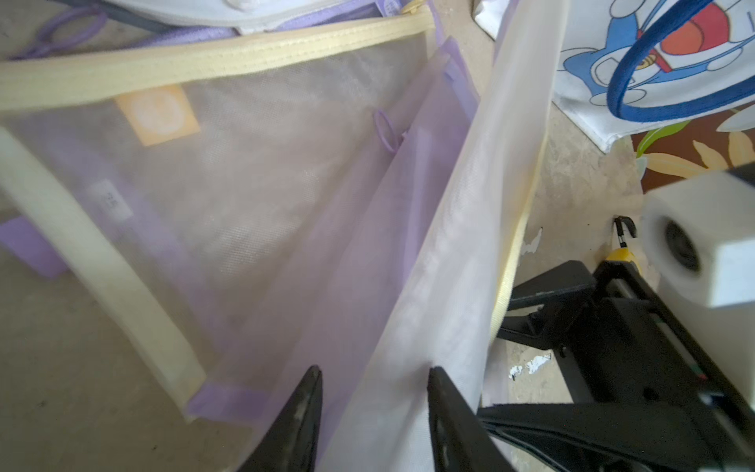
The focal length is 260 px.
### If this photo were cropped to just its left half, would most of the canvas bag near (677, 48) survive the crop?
no

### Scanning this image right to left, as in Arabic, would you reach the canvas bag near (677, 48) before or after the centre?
before

